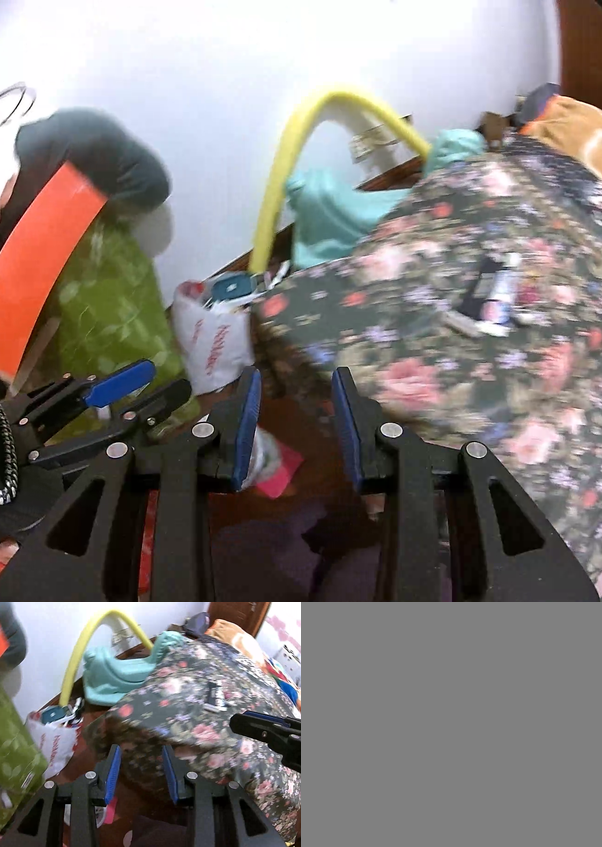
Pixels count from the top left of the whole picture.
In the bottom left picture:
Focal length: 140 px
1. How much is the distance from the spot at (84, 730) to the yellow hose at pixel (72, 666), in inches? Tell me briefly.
Around 19.9 in.
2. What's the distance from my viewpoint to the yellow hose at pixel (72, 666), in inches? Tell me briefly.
Roughly 26.2 in.
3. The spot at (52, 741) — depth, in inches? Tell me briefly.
Roughly 19.8 in.
